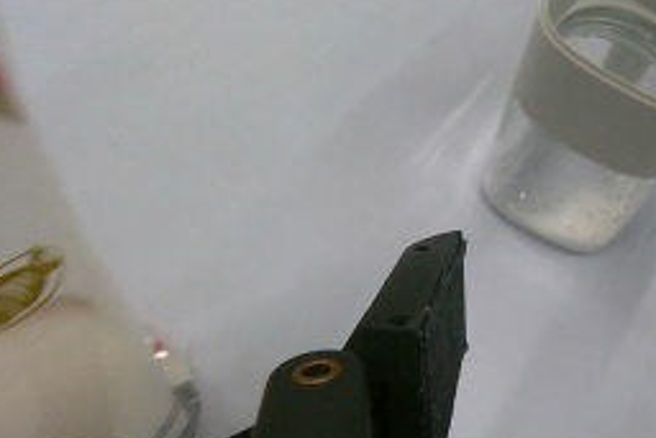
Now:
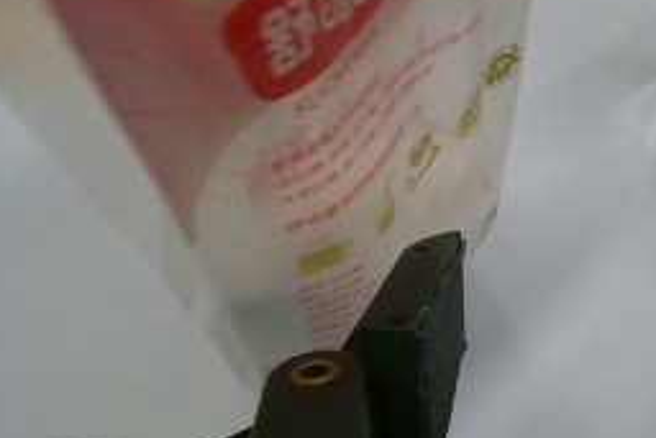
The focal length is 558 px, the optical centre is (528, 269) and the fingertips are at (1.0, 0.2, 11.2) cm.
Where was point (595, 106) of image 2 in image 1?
[387, 153]
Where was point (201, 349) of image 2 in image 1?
out of view
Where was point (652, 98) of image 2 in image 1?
[458, 129]
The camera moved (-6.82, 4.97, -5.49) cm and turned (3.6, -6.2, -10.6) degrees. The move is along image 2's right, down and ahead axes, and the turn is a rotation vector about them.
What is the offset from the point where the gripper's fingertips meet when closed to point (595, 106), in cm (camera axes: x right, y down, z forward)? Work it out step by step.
Same point in image 1: (387, 153)
Lens distortion: small
Corrected for the turn = (387, 153) rotated by (-3.6, 6.2, 10.6) degrees = (470, 173)
Shift in x = 470 - 595 = -125 px
Pixels from centre = 470 - 528 = -58 px
Depth = (focal length · move right - pixels from centre · move ahead) / shift = (558 · (-6.82) - (-58) · (-5.49)) / (-125) = (-3805.56 - 318.42) / (-125) = -4123.98 / (-125) = 33.0 cm
Right of the camera = (x - centre x) · depth / focal length = (595 - 528) · 33.0 / 558 = 4.0 cm
Down from the camera = (y - centre y) · depth / focal length = (106 - 269) · 33.0 / 558 = -9.6 cm
From the fingertips = (right, down, depth) - fingertips = (4.0, -9.6, 33.0) - (1.0, 0.2, 11.2) = (3.0, -9.8, 21.8) cm
Between the fingers? no
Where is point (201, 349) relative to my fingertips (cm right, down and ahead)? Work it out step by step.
Same point in image 1: out of view, so can't triangulate
Depth by eye ≈ 21.2 cm
Right of the camera = (x - centre x) · depth / focal length = (201 - 528) · 21.2 / 558 = -12.4 cm
Down from the camera = (y - centre y) · depth / focal length = (349 - 269) · 21.2 / 558 = 3.0 cm
From the fingertips = (right, down, depth) - fingertips = (-12.4, 3.0, 21.2) - (1.0, 0.2, 11.2) = (-13.4, 2.8, 10.0) cm
Between the fingers? no
